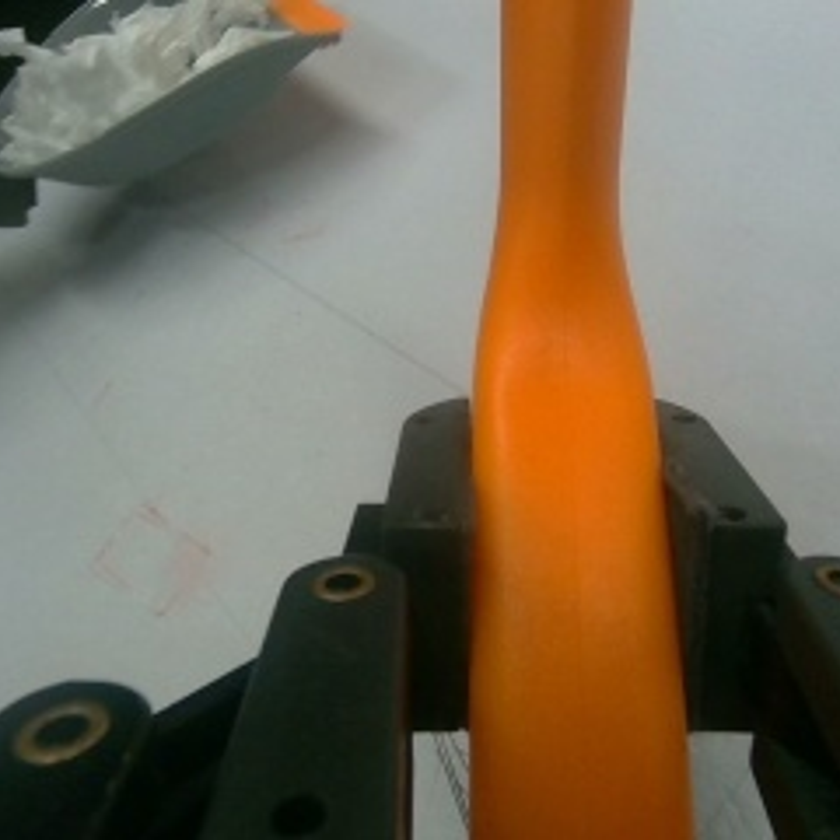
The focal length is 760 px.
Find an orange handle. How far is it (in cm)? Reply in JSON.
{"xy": [579, 680], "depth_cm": 7.3}
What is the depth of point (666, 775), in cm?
7.1
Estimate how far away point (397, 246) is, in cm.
28.2
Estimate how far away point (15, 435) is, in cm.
30.7
